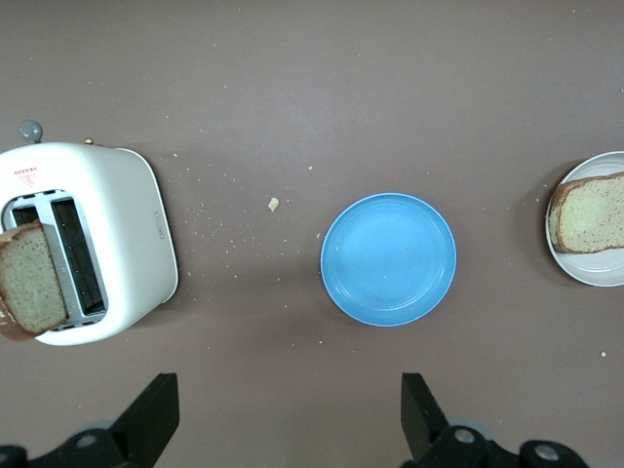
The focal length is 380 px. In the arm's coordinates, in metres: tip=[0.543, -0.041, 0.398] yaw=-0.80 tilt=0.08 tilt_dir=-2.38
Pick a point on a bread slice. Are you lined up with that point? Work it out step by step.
Bread slice: pixel (33, 309)
Going straight down, the gripper lands at: (308, 233)
Offset right in the image: about -0.267 m
Offset up in the image: about -0.036 m
Image right, in the arm's axes = (cos(yaw), sin(yaw)) = (cos(-0.80), sin(-0.80)) = (0.697, -0.717)
Image up, in the arm's axes = (-sin(yaw), cos(yaw)) = (0.717, 0.697)
Move = offset right * image right + offset up * image up = -0.267 * (0.697, -0.717) + (-0.036) * (0.717, 0.697) = (-0.212, 0.166) m
Goal = tip + move = (0.543, -0.041) + (-0.212, 0.166) = (0.331, 0.125) m
Length of the move = sqrt((-0.212)^2 + 0.166^2) = 0.269 m
Lined up (within 0.02 m)? 0.269 >= 0.02, so no
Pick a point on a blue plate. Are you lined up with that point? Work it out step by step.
Blue plate: pixel (388, 253)
Going straight down, the gripper lands at: (308, 233)
Offset right in the image: about 0.119 m
Offset up in the image: about -0.032 m
Image right, in the arm's axes = (cos(yaw), sin(yaw)) = (cos(-0.80), sin(-0.80)) = (0.697, -0.717)
Image up, in the arm's axes = (-sin(yaw), cos(yaw)) = (0.717, 0.697)
Move = offset right * image right + offset up * image up = 0.119 * (0.697, -0.717) + (-0.032) * (0.717, 0.697) = (0.060, -0.108) m
Goal = tip + move = (0.543, -0.041) + (0.060, -0.108) = (0.603, -0.149) m
Length of the move = sqrt(0.060^2 + (-0.108)^2) = 0.124 m
Lined up (within 0.02 m)? 0.124 >= 0.02, so no
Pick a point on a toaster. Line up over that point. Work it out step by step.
Toaster: pixel (92, 194)
Going straight down, the gripper lands at: (308, 233)
Offset right in the image: about -0.221 m
Offset up in the image: about 0.072 m
Image right, in the arm's axes = (cos(yaw), sin(yaw)) = (cos(-0.80), sin(-0.80)) = (0.697, -0.717)
Image up, in the arm's axes = (-sin(yaw), cos(yaw)) = (0.717, 0.697)
Move = offset right * image right + offset up * image up = -0.221 * (0.697, -0.717) + 0.072 * (0.717, 0.697) = (-0.102, 0.209) m
Goal = tip + move = (0.543, -0.041) + (-0.102, 0.209) = (0.441, 0.168) m
Length of the move = sqrt((-0.102)^2 + 0.209^2) = 0.233 m
Lined up already (within 0.02 m)? 0.233 >= 0.02, so no
